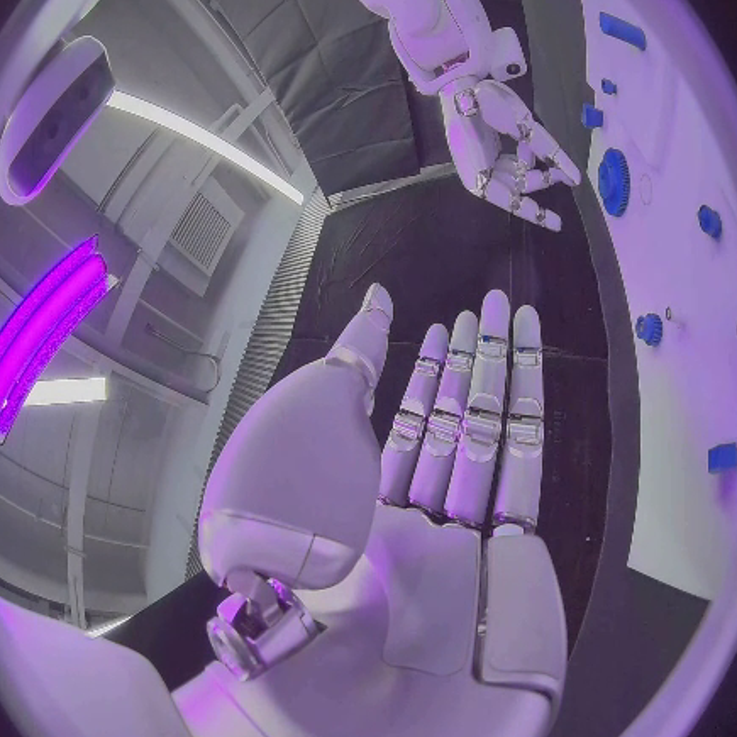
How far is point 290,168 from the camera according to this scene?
204.9 cm

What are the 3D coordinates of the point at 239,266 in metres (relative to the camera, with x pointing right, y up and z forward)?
(-1.174, 0.752, 1.841)

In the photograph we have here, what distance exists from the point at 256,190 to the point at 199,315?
1.169 m

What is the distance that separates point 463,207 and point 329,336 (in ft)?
2.444

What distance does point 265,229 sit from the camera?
6.304 feet

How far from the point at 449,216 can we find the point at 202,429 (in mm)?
1914

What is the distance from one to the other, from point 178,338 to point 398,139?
1958mm

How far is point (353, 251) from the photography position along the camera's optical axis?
3.654ft

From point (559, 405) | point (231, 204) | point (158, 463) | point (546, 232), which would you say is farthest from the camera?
point (231, 204)

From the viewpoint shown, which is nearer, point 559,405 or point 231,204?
point 559,405

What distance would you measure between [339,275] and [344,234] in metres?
0.236

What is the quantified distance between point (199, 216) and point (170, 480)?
1.781 metres

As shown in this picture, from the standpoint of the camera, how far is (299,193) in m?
1.573

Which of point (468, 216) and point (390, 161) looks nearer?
point (468, 216)

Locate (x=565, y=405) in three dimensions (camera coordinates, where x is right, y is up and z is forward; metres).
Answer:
(0.535, -0.079, 0.493)

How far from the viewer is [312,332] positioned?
3.577 feet

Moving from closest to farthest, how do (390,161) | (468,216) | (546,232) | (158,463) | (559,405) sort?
(559,405) < (546,232) < (468,216) < (390,161) < (158,463)

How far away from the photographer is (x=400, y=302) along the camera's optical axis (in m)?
0.874

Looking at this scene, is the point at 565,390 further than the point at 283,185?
No

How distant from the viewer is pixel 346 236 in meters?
1.182

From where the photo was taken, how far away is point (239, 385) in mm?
1351

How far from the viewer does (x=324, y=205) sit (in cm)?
144.4

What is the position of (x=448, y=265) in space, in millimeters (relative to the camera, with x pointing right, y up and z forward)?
(301, 312, 811)
